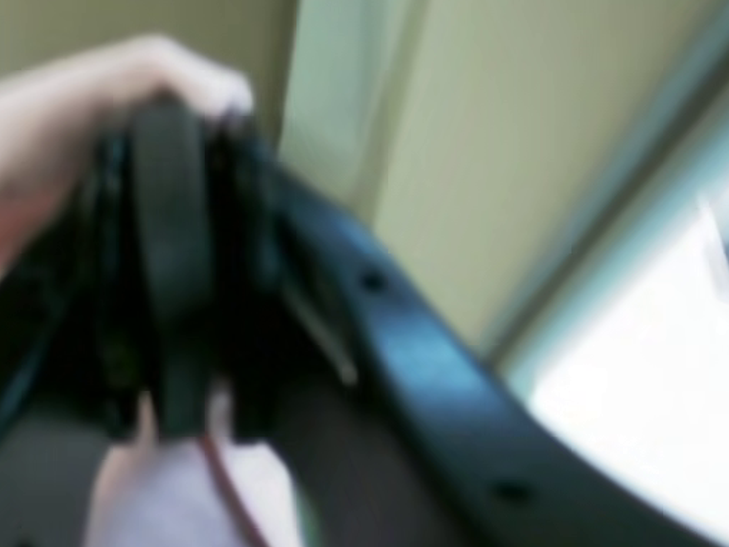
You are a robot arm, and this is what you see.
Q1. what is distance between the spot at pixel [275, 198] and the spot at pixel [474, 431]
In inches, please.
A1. 1.6 in.

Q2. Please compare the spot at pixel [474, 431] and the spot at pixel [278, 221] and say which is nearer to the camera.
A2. The spot at pixel [474, 431].

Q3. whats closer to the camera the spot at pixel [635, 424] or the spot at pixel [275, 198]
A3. The spot at pixel [275, 198].

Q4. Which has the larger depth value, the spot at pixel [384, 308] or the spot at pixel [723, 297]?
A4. The spot at pixel [723, 297].

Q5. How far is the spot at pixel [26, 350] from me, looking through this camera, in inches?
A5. 2.8 in.

